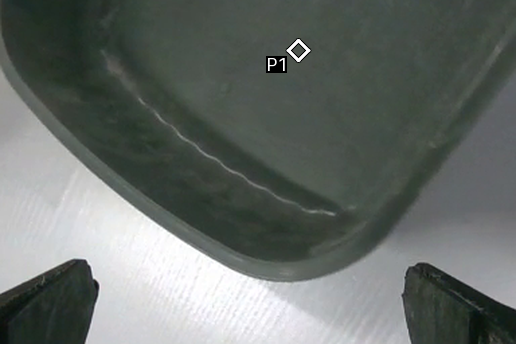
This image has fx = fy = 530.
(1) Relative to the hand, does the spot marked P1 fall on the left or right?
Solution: right
